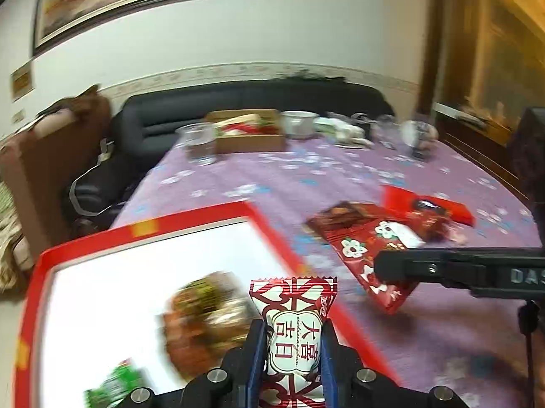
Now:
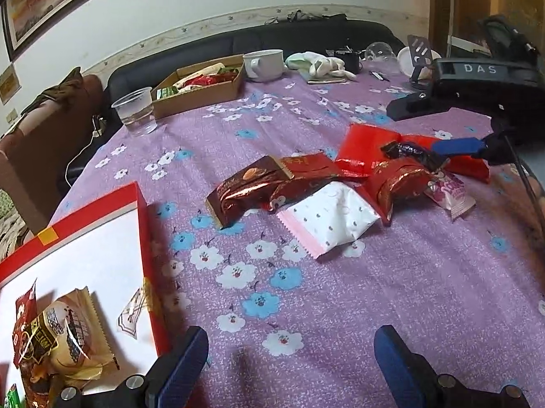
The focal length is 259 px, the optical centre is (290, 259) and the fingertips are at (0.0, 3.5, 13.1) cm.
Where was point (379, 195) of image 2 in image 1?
[418, 231]
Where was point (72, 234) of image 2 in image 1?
[174, 232]
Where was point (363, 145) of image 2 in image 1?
[398, 201]
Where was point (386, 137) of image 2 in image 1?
[410, 196]
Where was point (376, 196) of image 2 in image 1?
[416, 231]
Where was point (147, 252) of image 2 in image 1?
[280, 251]
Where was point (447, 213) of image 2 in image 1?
[453, 243]
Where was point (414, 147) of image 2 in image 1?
[431, 203]
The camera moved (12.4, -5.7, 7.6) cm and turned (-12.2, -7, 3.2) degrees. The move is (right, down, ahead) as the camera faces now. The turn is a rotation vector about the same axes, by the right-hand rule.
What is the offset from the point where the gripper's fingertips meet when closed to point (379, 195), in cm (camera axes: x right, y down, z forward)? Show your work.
Same point in image 1: (418, 231)
Lens distortion: too large to triangulate
Depth ≈ 18.6 cm
Right of the camera ≈ 6.8 cm
Down from the camera ≈ -4.9 cm
Offset = (right, down, depth) − fingertips = (6.8, -4.9, 18.6) − (0.0, 3.5, 13.1) = (6.8, -8.4, 5.5) cm
Is that point where the fingertips would close? no
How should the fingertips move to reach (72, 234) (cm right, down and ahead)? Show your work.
Same point in image 1: (174, 232)
Lens distortion: too large to triangulate
Depth ≈ 19.7 cm
Right of the camera ≈ -22.7 cm
Down from the camera ≈ -2.6 cm
Offset = (right, down, depth) − fingertips = (-22.7, -2.6, 19.7) − (0.0, 3.5, 13.1) = (-22.7, -6.1, 6.6) cm
Is that point where the fingertips would close? no
